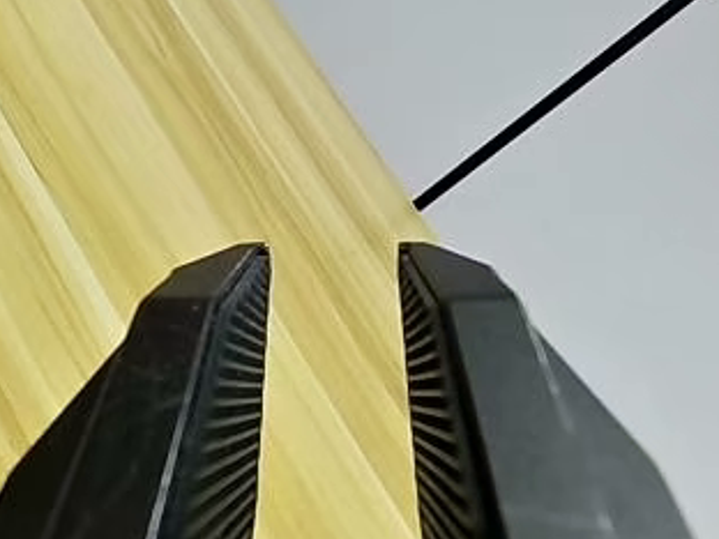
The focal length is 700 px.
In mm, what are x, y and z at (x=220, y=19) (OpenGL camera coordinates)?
(-130, 234, -637)

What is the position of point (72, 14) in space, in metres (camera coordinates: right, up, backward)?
(-0.184, 0.164, -0.436)

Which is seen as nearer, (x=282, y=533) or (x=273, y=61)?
(x=282, y=533)

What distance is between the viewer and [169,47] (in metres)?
0.521

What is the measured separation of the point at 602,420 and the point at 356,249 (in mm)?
511

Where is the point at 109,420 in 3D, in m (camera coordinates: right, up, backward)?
(-0.022, -0.013, -0.064)

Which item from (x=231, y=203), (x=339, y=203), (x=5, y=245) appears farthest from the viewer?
(x=339, y=203)

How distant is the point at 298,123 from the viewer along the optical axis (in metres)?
0.639

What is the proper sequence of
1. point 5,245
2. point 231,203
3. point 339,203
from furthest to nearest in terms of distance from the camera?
point 339,203, point 231,203, point 5,245

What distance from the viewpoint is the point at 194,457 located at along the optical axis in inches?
2.41

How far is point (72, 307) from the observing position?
30.0 centimetres

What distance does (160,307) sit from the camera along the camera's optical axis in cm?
7.6

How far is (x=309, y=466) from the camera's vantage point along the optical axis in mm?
366

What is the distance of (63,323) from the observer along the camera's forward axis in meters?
0.291

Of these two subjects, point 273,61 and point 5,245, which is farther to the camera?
point 273,61

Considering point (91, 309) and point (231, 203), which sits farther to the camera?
point (231, 203)

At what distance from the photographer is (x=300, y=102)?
2.223 ft

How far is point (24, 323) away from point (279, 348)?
0.519 feet

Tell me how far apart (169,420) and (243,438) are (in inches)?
0.61

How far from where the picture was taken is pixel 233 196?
0.467 metres

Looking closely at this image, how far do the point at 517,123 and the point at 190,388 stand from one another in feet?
2.895

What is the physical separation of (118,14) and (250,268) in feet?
1.523
